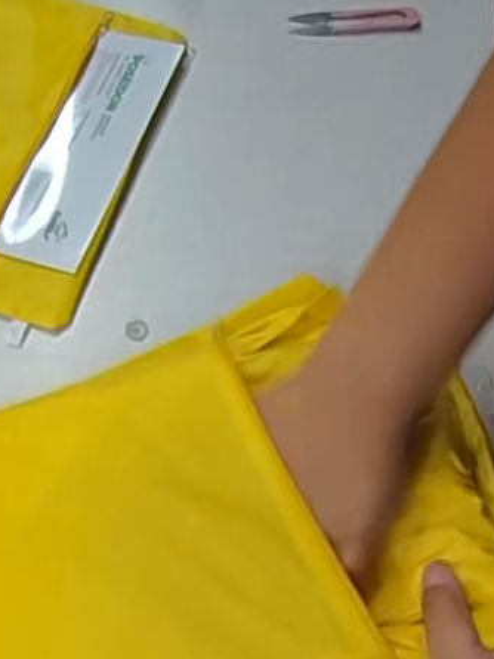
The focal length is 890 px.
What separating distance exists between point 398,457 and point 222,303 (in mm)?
213

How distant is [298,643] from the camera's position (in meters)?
0.418

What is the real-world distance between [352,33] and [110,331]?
12.38 inches

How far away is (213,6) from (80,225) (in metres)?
0.223

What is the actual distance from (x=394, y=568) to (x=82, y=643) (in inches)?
6.07

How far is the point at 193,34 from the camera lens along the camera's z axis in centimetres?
69.0

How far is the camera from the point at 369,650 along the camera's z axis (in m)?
0.418

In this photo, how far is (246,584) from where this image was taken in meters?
0.426

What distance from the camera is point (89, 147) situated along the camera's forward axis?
25.44 inches

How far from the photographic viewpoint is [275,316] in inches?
20.28

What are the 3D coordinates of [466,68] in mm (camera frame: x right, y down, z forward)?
(176, -210, 693)

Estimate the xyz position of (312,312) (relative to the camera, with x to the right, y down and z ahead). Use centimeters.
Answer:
(3.6, -1.0, 48.2)

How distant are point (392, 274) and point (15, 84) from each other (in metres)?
0.384

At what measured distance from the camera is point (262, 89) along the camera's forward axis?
68.5cm

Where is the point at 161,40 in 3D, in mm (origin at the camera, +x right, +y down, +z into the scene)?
(-66, -226, 682)

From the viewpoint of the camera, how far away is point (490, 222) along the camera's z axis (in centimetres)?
38.0

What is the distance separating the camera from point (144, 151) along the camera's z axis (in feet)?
2.116

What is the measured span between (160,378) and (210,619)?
0.121m
